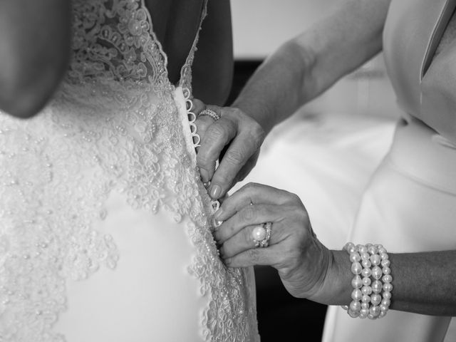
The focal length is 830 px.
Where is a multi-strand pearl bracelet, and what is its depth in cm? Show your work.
Location: (369, 281)
Edge pixels: (368, 244), (370, 318)
Span in pixels = √((370 − 368)² + (318 − 244)²) = 74 px
Real span ≈ 6.7 cm
Depth = focal length × real span ÷ span in pixels = 830 × 6.7 ÷ 74 = 75.1 cm
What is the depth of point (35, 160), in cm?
63.2
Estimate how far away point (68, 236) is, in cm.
63.6
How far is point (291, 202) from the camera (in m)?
0.712
